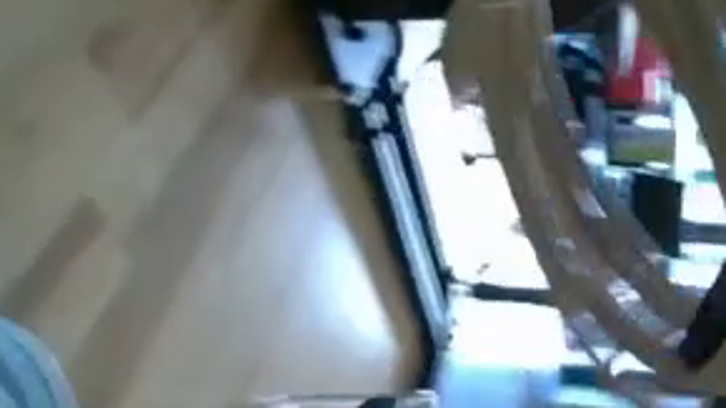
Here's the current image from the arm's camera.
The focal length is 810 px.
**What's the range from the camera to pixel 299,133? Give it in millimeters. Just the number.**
535

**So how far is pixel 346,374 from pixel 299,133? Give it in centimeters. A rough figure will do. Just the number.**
19

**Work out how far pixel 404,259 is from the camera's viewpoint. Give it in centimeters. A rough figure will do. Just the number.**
70

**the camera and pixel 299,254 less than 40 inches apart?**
yes

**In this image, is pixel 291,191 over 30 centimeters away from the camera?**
yes

